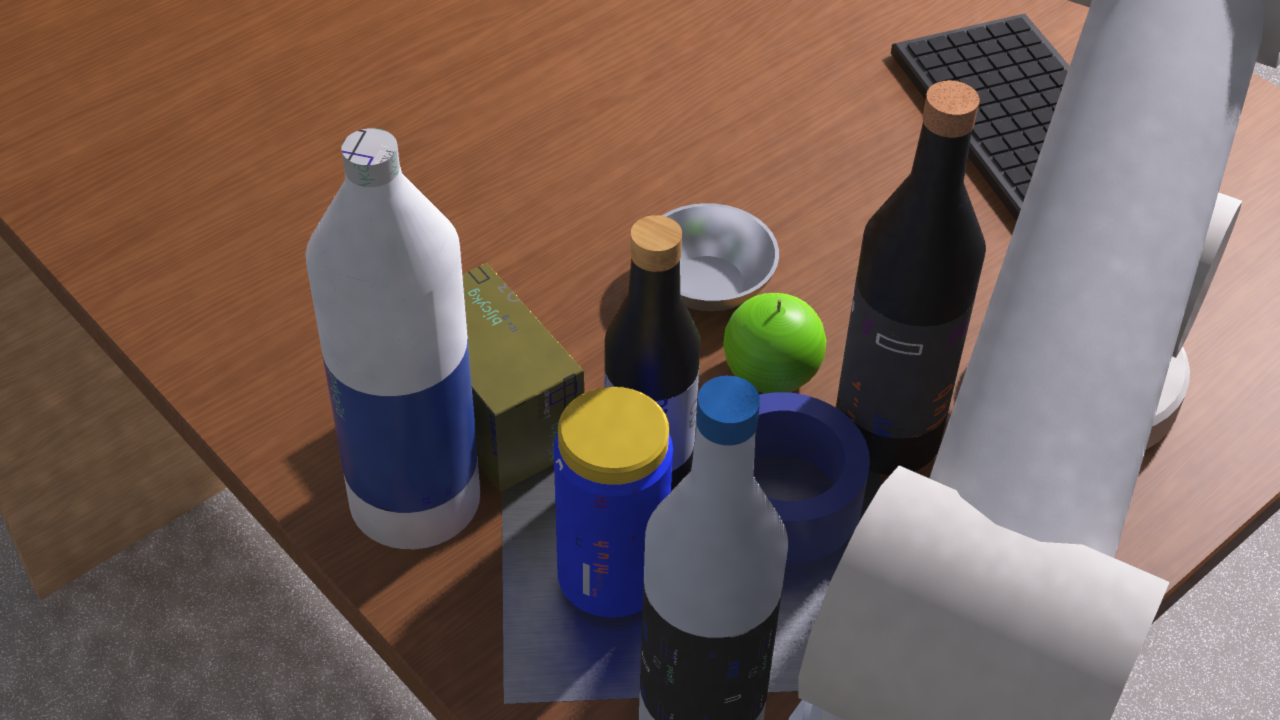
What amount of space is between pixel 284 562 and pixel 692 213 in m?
1.14

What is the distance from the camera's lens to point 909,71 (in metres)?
1.46

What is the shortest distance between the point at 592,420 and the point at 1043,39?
0.68 m

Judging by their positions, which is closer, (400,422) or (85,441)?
(400,422)

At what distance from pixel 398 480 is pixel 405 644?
104 mm

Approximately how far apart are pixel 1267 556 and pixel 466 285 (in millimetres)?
1497

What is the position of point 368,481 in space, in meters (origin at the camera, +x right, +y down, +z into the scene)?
(-0.171, 0.077, 1.088)

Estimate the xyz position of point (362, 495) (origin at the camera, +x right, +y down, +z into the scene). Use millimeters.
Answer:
(-178, 87, 1105)

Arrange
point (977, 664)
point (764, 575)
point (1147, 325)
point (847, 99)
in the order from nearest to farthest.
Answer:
point (977, 664) < point (1147, 325) < point (764, 575) < point (847, 99)

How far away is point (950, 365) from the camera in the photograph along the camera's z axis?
43.80 inches

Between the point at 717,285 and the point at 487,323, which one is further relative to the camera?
the point at 717,285

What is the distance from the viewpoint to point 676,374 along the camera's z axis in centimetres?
105.9

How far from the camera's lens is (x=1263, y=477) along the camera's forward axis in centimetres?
118.7

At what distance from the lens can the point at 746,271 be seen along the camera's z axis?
130.1 cm

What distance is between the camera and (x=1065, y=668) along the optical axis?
0.66 metres

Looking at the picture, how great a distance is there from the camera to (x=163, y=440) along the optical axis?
2.19 m

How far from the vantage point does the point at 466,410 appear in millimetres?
1075
